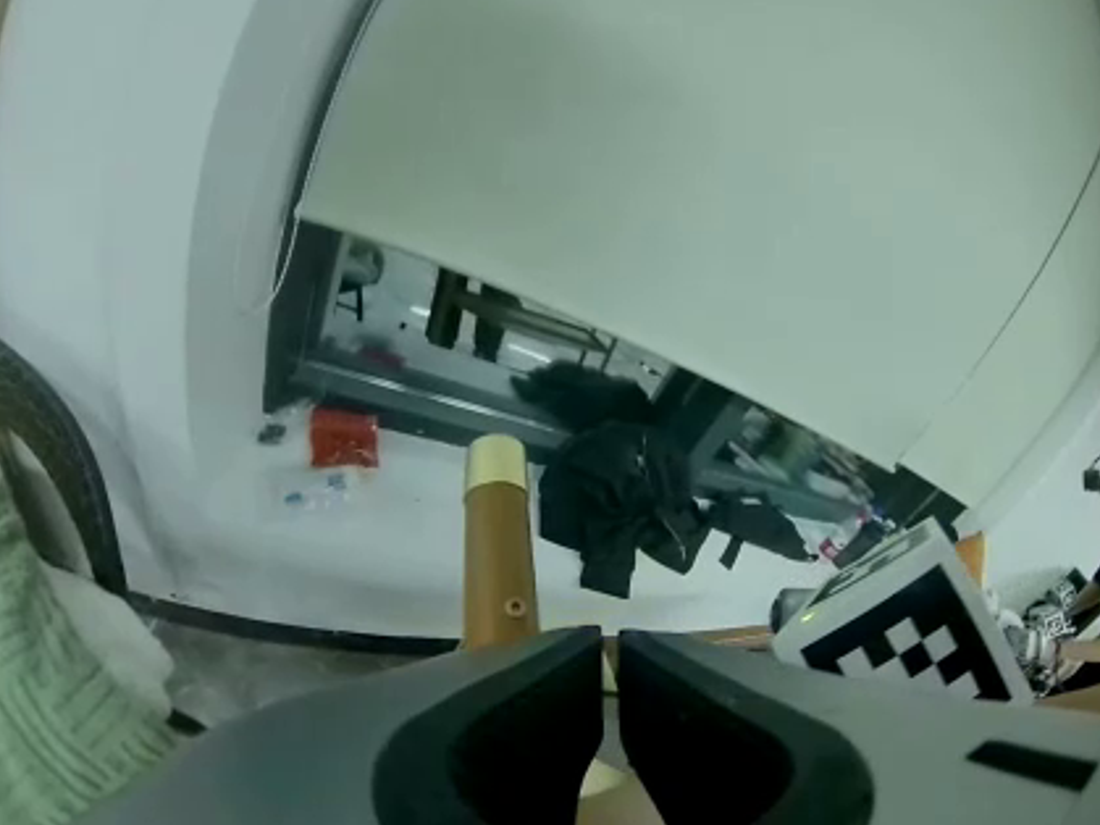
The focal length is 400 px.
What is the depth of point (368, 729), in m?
0.051
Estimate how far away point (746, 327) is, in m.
0.694
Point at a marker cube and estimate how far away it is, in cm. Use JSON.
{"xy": [907, 624], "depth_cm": 9.4}
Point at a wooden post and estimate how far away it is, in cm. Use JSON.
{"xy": [497, 550], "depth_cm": 14.4}
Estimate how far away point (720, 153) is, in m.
0.495
